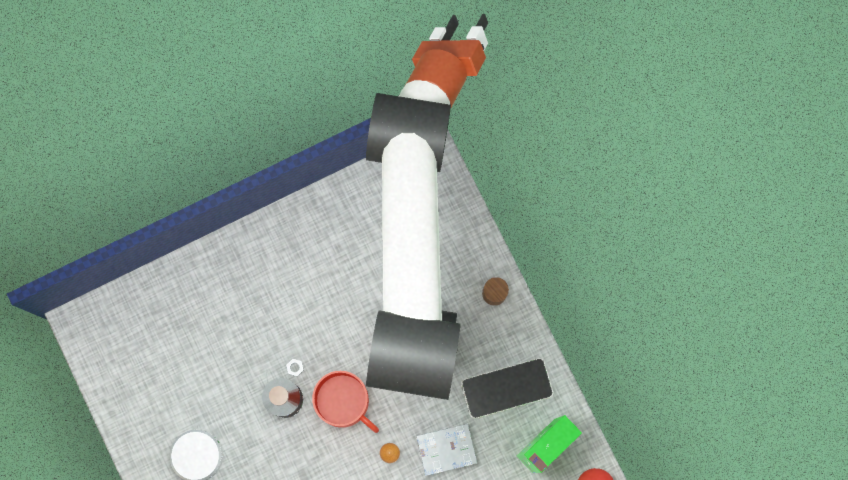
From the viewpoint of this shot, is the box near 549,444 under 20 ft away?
Yes
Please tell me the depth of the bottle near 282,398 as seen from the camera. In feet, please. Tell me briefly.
Along the camera's viewing axis, the bottle near 282,398 is 8.1 ft out.
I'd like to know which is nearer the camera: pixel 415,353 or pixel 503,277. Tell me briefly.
Between pixel 415,353 and pixel 503,277, the one closer to the camera is pixel 415,353.
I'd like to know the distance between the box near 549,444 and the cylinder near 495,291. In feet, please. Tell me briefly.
The Euclidean distance from the box near 549,444 to the cylinder near 495,291 measures 1.0 ft.
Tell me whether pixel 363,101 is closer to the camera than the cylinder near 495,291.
No
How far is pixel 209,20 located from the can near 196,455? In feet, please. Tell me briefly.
The real-world distance between pixel 209,20 and the can near 196,455 is approximately 3.8 ft.
